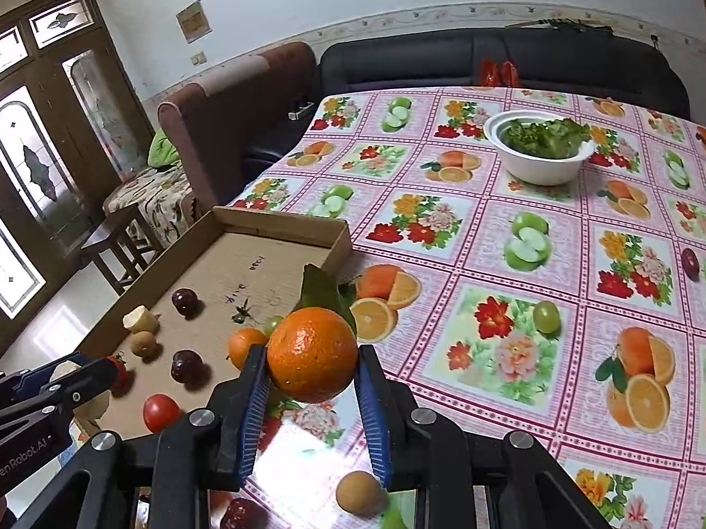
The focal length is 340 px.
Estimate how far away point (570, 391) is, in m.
0.17
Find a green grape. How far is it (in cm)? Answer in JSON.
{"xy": [546, 316], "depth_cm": 20.2}
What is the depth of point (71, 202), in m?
2.46
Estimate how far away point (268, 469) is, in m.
0.20
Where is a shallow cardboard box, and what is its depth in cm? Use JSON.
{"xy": [235, 255], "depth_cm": 39.4}
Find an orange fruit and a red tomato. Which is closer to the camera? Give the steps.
Orange fruit: pixel (311, 348), depth ≈ 10.6 cm
Red tomato: pixel (160, 410), depth ≈ 22.0 cm
Comparison: 10.6 < 22.0
Closer to the camera: orange fruit
